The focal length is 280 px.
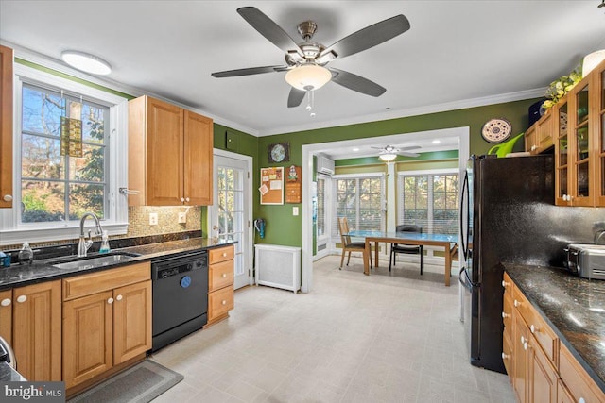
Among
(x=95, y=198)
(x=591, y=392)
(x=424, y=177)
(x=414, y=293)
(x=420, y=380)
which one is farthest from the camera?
(x=424, y=177)

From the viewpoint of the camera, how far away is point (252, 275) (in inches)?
171

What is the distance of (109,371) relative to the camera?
2.07 m

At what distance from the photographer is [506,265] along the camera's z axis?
6.84 feet

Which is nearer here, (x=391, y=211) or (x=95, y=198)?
(x=95, y=198)

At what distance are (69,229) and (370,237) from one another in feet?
13.7

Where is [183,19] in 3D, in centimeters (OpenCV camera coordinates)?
(-74, -114, 174)

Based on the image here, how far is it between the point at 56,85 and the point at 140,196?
1086 mm

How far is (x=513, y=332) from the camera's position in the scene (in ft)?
5.96

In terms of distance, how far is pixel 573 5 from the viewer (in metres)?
1.58

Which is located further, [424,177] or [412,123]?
[424,177]

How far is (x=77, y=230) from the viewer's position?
7.77 ft

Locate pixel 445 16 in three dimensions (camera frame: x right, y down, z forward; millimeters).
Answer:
(873, -1129, 1696)

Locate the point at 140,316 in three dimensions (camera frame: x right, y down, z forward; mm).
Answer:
(-1297, 923, 2227)

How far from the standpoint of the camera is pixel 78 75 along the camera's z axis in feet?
7.94

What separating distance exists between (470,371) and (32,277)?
10.1ft

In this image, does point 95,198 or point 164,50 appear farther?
point 95,198

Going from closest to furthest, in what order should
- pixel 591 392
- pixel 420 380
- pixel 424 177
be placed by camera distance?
pixel 591 392
pixel 420 380
pixel 424 177

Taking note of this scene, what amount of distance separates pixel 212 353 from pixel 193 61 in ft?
8.11

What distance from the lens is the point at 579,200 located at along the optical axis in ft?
5.48

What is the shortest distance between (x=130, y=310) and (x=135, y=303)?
5 centimetres

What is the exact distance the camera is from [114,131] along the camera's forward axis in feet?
8.88

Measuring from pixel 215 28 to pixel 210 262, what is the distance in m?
2.09
